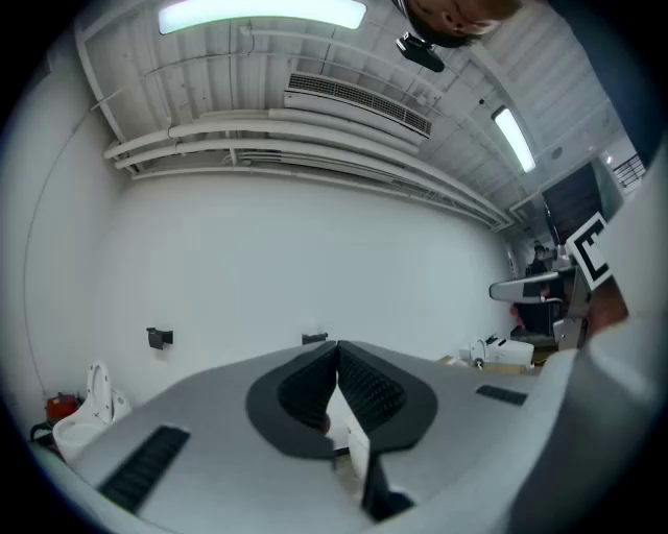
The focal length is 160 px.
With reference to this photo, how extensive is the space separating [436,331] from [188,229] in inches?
93.74

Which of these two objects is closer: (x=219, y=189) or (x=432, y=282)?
(x=219, y=189)

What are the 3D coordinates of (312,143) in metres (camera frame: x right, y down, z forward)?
(-0.172, -1.001, 1.096)

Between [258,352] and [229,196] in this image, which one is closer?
[258,352]

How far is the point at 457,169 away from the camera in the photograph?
156.7 centimetres

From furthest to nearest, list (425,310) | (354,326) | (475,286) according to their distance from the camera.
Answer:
(475,286) → (425,310) → (354,326)

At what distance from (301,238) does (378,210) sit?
855 mm

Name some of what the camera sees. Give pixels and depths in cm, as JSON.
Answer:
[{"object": "holder", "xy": [313, 337], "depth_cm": 96.2}]

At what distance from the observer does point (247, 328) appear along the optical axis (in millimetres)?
926

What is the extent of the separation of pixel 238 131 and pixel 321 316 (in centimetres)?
183.9

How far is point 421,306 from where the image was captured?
4.383 feet

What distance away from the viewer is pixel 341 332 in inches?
42.73

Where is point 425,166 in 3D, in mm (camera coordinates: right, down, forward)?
(869, -937, 1221)

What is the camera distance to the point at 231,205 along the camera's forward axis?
112.8 cm

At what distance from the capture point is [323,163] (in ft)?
4.38

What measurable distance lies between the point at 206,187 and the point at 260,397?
1.73m

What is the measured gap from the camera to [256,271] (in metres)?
1.05

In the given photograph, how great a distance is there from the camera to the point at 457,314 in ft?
4.75
